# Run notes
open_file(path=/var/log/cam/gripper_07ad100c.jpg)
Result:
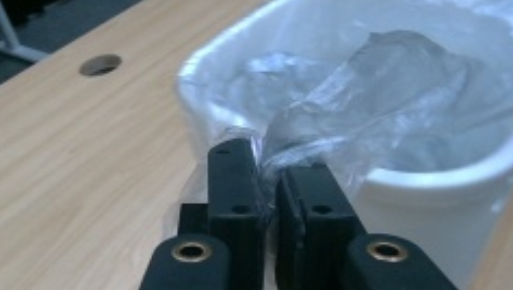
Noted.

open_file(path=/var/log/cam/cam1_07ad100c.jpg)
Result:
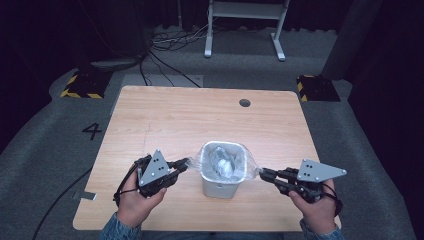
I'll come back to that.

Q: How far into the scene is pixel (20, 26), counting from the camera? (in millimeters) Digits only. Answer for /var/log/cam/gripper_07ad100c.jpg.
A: 2313
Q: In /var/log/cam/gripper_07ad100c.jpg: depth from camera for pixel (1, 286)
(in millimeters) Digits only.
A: 303
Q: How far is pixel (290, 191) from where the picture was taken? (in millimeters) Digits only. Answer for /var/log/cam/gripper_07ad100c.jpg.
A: 94
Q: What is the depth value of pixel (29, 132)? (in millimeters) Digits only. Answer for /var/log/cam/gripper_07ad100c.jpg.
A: 442
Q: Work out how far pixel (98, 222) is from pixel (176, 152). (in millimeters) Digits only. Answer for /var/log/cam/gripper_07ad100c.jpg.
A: 90
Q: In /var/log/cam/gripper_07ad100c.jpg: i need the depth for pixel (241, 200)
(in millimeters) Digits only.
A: 86
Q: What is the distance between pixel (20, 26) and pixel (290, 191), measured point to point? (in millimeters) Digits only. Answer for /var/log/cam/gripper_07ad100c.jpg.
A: 2590
